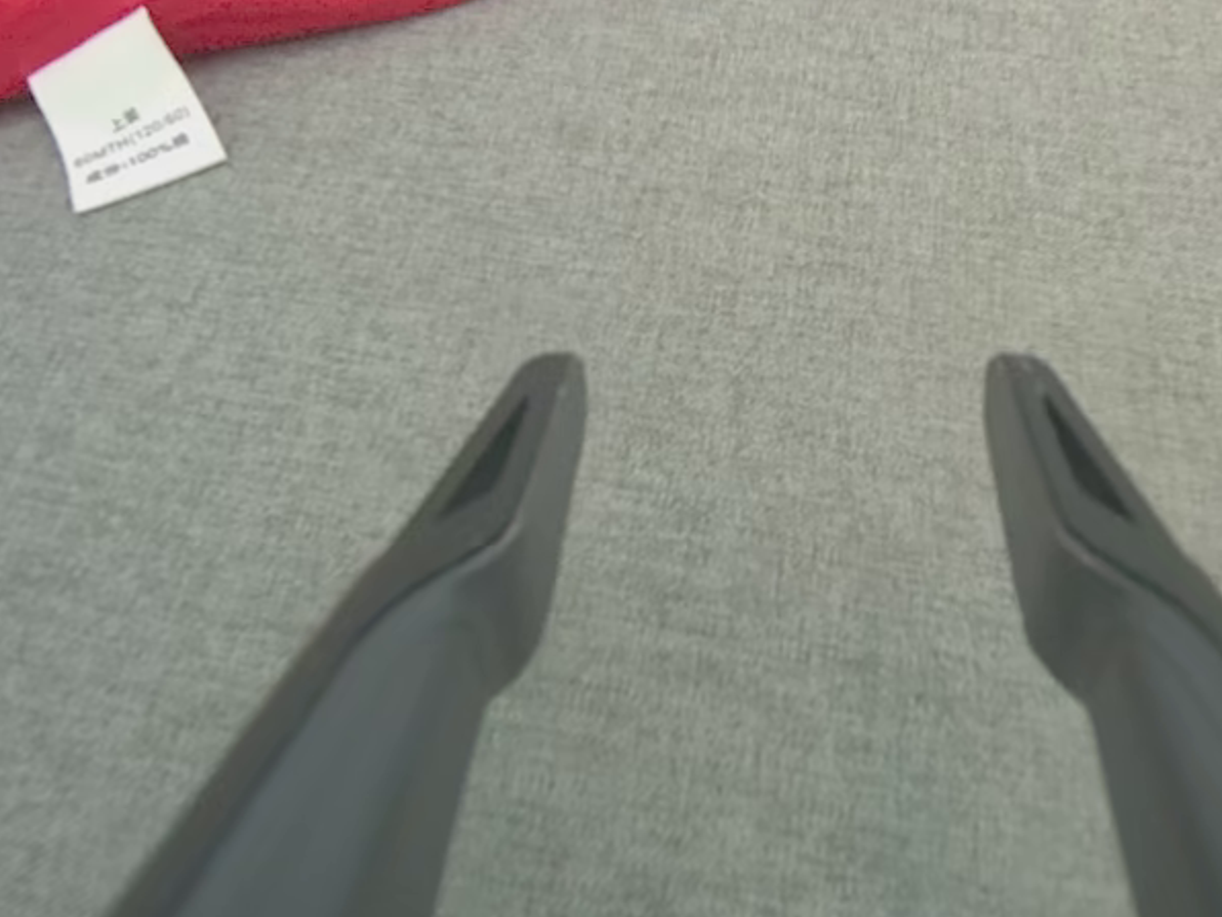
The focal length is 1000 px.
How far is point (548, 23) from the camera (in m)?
0.205
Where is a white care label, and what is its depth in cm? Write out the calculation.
Pixel: (128, 122)
Opposite edges: (53, 134), (189, 82)
Apparent span = sqrt((189 - 53)^2 + (134 - 82)^2) = 146 px
True span: about 2.7 cm
Distance = focal length * true span / apparent span = 1000 * 2.7 / 146 = 18.5 cm
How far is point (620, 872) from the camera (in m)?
0.127
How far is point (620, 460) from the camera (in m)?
0.152
